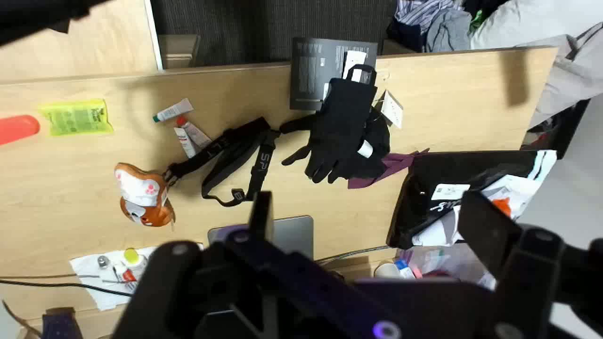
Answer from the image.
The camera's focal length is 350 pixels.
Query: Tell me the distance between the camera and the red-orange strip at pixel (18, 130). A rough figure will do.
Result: 23 in
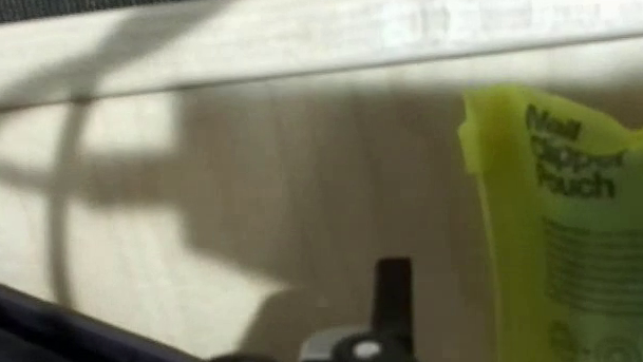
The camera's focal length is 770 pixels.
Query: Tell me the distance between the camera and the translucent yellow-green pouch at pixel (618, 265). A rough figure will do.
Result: 6 in
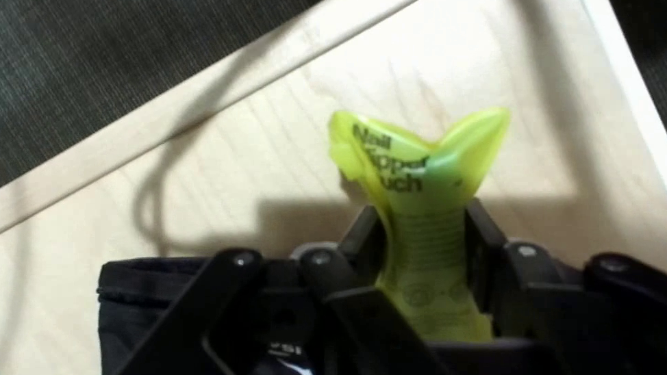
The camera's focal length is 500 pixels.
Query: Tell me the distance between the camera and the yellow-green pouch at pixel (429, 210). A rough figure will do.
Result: 6 in
